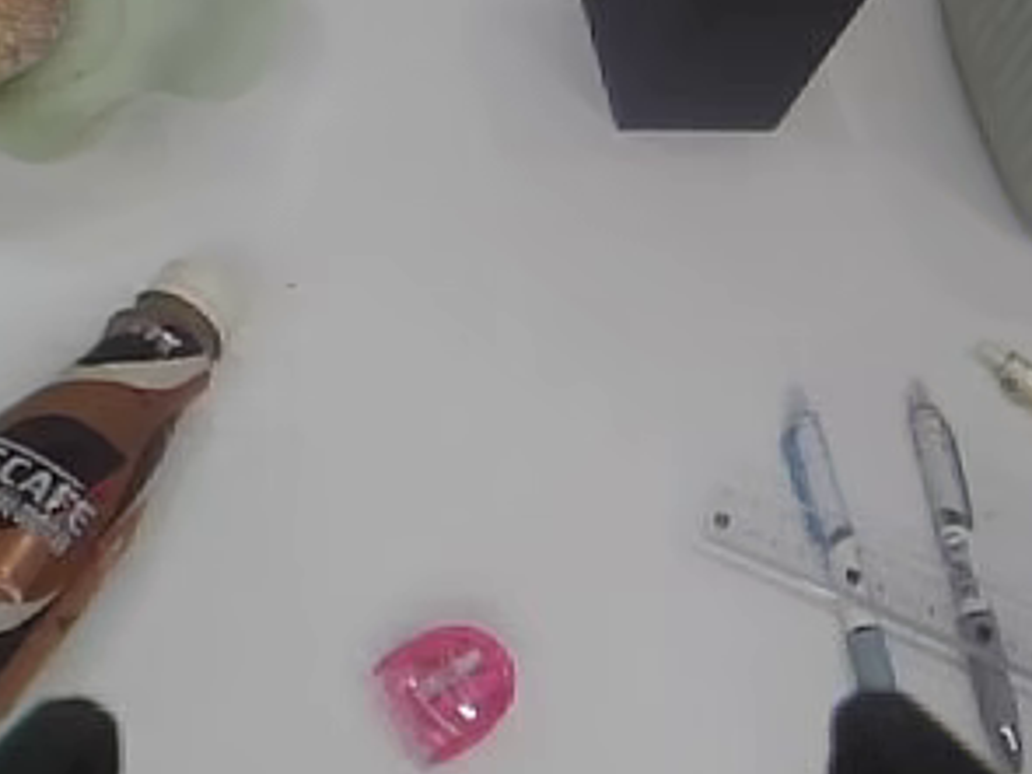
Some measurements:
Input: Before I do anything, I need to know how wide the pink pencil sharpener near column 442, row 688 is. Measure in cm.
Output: roughly 4.2 cm
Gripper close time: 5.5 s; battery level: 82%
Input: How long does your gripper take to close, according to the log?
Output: The log gives a gripper close time of 5.5 s.
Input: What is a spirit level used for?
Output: A spirit level is used to check whether a surface is perfectly horizontal or vertical.
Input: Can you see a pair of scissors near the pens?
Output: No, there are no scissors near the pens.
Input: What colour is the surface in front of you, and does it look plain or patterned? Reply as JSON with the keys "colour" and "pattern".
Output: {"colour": "white", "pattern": "plain"}
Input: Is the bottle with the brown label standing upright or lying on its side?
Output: Lying on its side
